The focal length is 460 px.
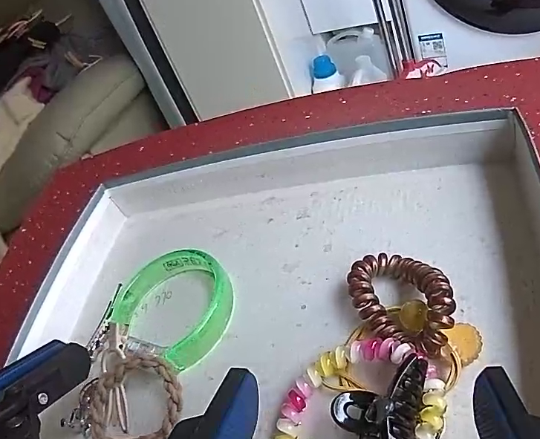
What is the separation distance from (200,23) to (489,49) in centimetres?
73.6

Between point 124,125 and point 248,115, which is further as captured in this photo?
point 124,125

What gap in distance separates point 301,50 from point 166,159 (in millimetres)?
834

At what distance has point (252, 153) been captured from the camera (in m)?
0.283

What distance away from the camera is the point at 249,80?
3.387 feet

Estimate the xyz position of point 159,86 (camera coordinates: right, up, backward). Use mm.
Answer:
(-290, 337, -1111)

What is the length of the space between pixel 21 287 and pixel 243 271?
0.789ft

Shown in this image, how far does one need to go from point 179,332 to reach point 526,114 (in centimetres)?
25.6

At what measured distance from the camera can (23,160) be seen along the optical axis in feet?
2.925

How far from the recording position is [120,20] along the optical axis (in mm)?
990

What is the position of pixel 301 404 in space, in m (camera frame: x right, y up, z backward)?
(0.011, -0.074, -0.174)

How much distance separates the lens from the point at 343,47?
3.966 feet

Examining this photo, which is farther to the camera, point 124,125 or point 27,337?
point 124,125

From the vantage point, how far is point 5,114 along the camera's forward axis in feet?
3.201

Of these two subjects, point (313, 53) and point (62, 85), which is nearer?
point (62, 85)

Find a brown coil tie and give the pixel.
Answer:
(398,275)

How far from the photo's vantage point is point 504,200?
0.217 metres

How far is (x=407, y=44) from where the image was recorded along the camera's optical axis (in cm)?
106.9
